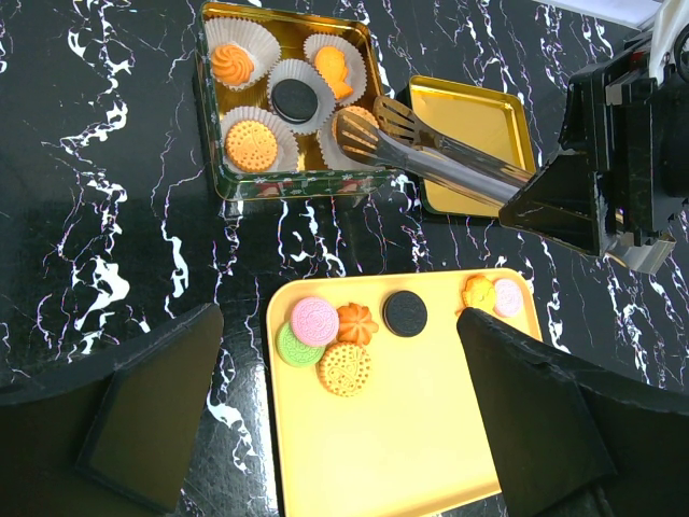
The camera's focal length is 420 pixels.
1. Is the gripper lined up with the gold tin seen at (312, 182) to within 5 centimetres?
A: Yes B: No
B
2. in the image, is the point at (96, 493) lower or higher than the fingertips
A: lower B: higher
A
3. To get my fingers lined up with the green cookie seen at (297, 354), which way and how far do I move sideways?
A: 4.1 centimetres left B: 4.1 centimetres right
A
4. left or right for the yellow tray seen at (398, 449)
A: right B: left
A
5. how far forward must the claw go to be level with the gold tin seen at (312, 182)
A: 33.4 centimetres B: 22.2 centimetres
B
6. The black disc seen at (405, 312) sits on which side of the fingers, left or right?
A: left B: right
B
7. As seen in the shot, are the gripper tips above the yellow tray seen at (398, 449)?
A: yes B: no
A
